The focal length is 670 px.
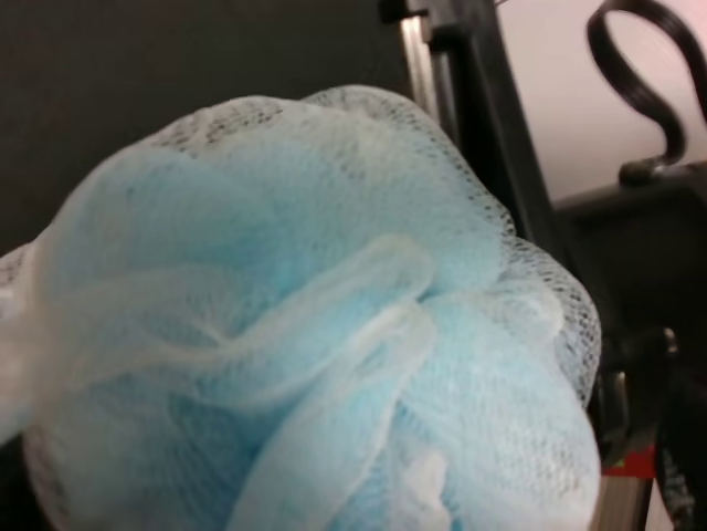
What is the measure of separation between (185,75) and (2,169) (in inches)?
5.33

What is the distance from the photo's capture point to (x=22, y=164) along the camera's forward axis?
1.154ft

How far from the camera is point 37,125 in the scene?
1.183ft

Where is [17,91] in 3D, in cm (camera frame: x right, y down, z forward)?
(-18.0, -9.4, 35.6)

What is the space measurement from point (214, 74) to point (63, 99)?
107mm

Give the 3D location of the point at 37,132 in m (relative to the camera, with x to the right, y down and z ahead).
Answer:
(-0.172, -0.073, 0.360)

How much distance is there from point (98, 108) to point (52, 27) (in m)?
0.049

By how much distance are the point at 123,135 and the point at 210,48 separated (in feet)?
0.317

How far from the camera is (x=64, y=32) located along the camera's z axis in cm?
38.0

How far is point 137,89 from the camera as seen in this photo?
16.07 inches

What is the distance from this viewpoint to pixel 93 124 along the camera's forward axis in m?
0.384

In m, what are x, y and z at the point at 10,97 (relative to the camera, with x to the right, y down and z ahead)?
(-0.182, -0.089, 0.352)

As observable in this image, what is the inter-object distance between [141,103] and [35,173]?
0.269 feet

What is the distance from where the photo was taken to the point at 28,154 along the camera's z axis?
35.4 centimetres

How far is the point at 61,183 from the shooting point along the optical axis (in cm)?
36.5

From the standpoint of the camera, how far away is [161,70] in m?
0.423

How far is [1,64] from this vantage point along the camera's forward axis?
0.352 metres
